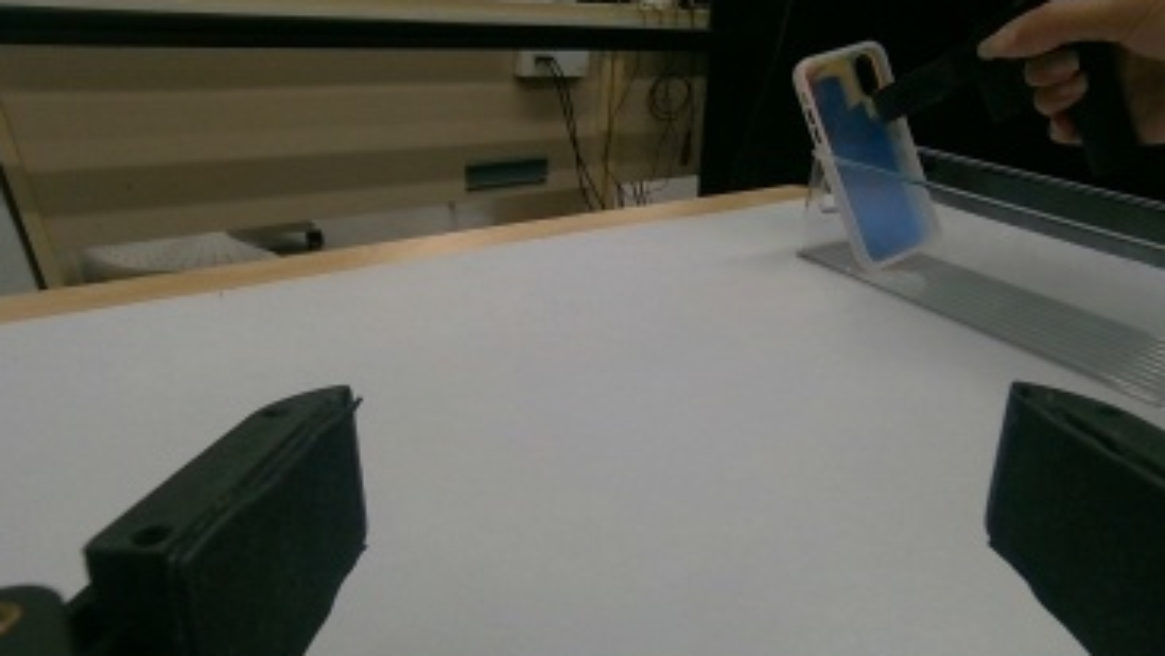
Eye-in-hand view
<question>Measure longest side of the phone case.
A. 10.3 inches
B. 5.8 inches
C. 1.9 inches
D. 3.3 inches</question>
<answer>B.</answer>
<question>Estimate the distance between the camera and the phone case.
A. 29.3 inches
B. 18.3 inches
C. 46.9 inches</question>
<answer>B.</answer>
